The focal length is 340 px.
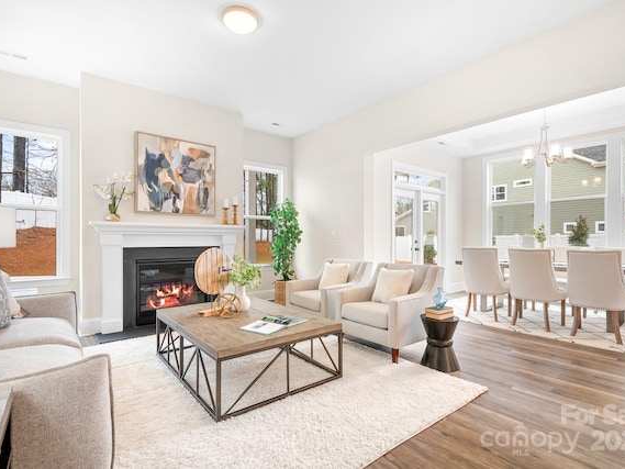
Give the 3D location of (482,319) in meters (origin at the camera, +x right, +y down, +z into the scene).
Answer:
(2.30, 1.14, 4.44)

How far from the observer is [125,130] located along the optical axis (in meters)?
4.19

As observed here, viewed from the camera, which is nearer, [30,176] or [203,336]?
[203,336]

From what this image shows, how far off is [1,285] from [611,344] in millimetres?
5296

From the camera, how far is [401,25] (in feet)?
9.74

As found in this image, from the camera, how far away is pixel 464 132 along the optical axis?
597 cm

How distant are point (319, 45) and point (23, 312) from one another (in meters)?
3.37

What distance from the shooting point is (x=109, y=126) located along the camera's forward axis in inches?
161

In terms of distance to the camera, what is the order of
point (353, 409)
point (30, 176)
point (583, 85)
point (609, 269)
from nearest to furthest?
point (353, 409)
point (583, 85)
point (609, 269)
point (30, 176)

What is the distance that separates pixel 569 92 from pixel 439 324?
233 centimetres

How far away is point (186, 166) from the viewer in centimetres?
460

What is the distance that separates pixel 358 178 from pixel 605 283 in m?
3.15

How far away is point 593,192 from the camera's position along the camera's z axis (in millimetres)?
5257

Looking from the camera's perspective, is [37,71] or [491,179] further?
[491,179]

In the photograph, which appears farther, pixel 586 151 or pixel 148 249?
pixel 586 151

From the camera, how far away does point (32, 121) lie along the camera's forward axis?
4.05 meters

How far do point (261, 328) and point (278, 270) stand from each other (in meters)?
3.10

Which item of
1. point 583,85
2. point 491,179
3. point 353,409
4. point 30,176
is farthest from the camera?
point 491,179

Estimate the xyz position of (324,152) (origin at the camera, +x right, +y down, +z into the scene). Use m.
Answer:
(0.21, -1.38, 5.61)

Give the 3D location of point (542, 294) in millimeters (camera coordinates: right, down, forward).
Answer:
(2732, 717, 3898)

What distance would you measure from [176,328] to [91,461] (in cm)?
141

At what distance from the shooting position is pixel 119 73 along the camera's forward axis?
12.9 feet

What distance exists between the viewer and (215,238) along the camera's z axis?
15.9 feet
